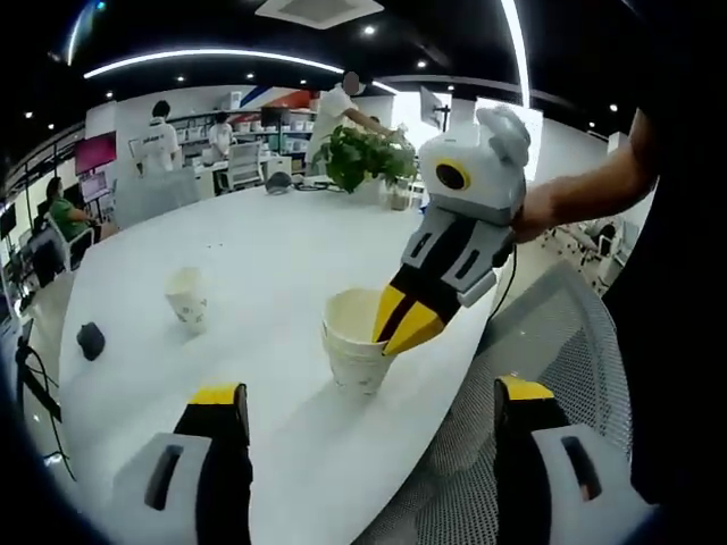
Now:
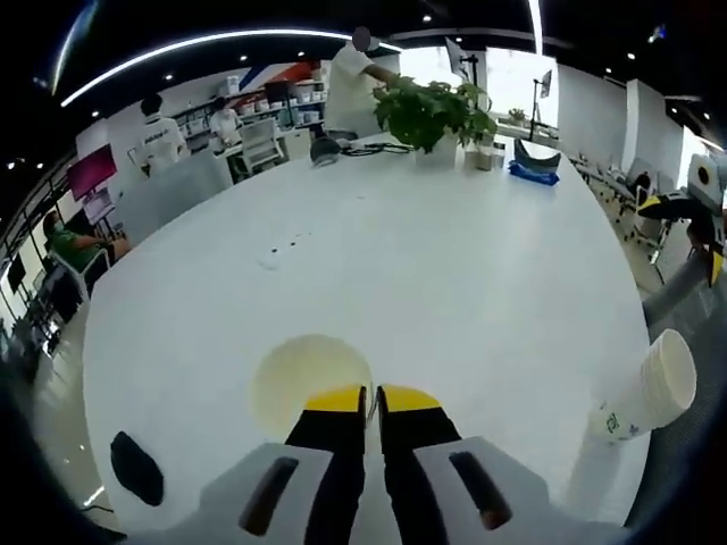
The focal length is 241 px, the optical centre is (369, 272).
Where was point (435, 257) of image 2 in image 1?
[295, 261]
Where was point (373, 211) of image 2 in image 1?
[279, 232]
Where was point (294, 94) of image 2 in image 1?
[287, 122]
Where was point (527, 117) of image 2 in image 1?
hidden
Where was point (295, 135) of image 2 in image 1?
[278, 162]
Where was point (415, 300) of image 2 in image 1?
[264, 281]
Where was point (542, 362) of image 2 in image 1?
[320, 326]
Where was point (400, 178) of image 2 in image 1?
[317, 212]
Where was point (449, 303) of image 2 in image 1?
[282, 285]
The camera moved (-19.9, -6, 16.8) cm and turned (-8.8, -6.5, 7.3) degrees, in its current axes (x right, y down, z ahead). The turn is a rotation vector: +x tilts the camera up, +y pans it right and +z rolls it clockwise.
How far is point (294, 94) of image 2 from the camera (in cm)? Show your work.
Match in image 1: (287, 122)
Lens distortion: too large to triangulate
Depth ≈ 300.9 cm
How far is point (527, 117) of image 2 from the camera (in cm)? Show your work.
Match in image 1: hidden, so can't triangulate
Depth ≈ 270.7 cm
